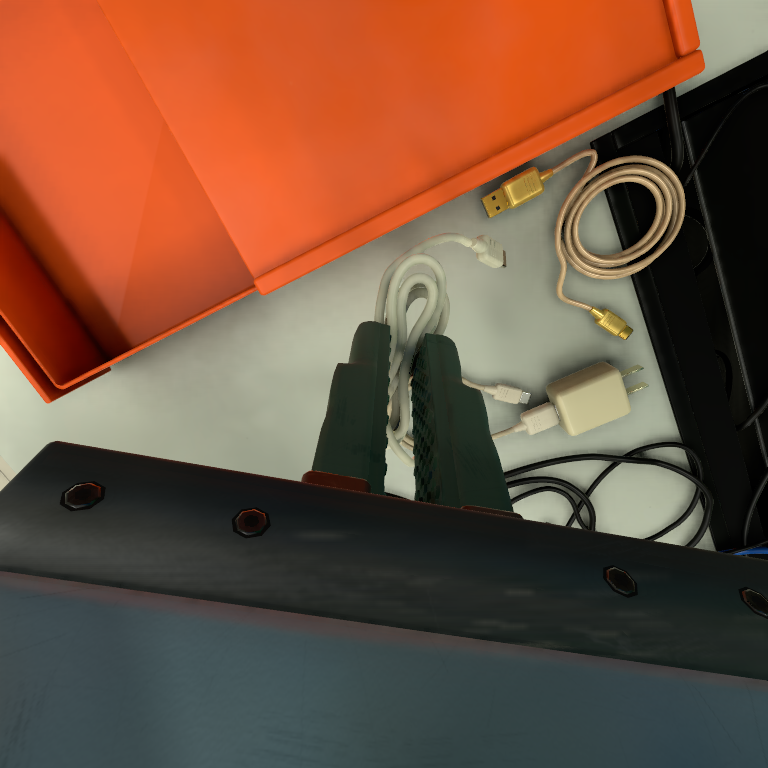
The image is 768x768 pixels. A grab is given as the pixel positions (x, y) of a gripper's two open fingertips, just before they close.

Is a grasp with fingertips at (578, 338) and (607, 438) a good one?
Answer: Yes

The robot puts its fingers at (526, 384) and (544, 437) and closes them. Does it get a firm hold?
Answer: Yes

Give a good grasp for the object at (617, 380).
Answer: [[537, 371], [562, 442]]

